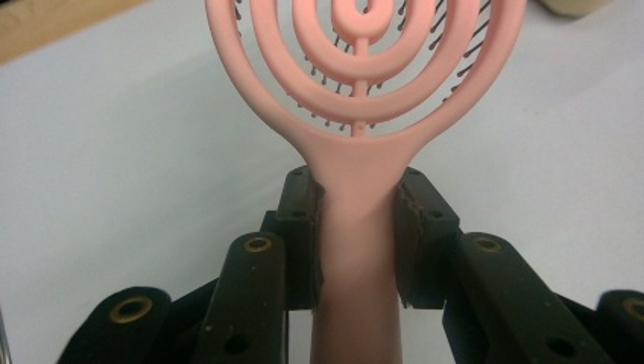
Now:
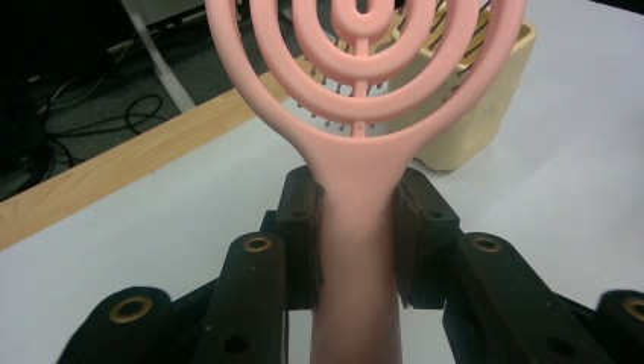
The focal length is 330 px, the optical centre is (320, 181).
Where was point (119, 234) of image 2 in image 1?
[163, 51]
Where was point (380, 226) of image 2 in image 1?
moved
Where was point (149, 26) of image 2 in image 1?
out of view
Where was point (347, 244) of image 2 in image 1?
moved
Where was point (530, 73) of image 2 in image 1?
out of view
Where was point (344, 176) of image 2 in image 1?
moved
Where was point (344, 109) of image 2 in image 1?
moved
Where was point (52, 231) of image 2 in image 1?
[83, 40]
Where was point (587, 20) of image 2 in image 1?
out of view
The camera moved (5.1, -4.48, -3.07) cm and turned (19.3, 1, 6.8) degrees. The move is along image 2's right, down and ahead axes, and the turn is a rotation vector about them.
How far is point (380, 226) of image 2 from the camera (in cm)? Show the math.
In image 1: it moved, so can't triangulate
Depth by eye ≈ 7.9 cm
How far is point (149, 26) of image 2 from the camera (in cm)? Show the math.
In image 1: out of view, so can't triangulate
Depth by eye ≈ 141.9 cm
